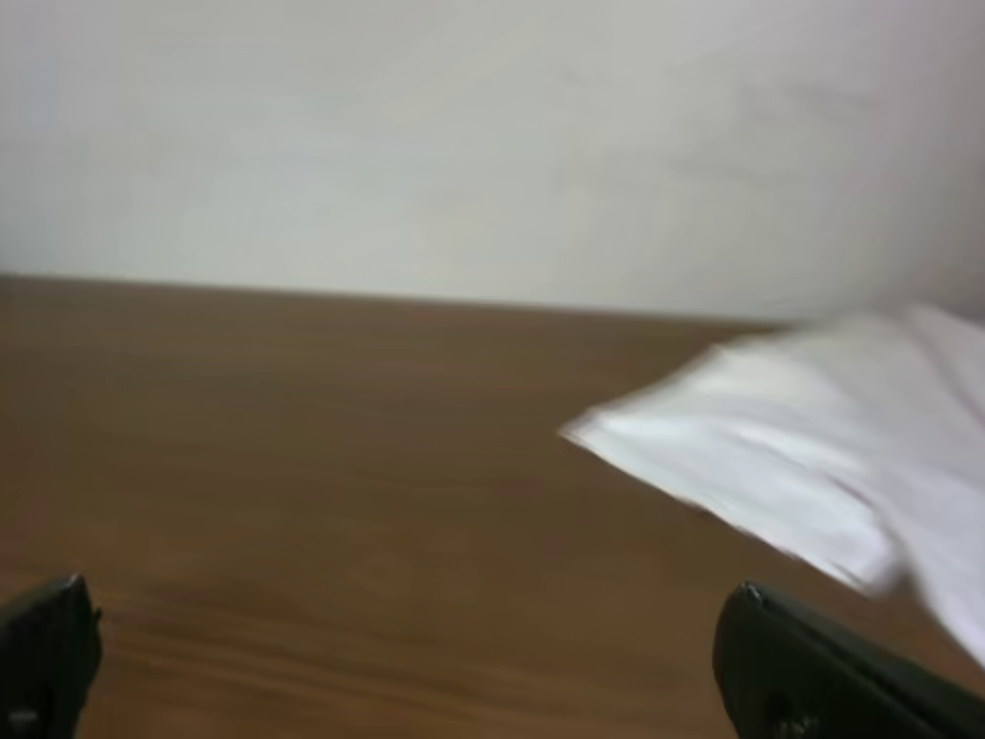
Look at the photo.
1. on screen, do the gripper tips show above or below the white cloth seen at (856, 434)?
below
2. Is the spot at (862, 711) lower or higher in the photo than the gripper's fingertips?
lower
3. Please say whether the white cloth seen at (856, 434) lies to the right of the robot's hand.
yes
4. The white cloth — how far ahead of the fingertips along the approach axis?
about 0.282 metres
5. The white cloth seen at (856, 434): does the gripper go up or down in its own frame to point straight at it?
down
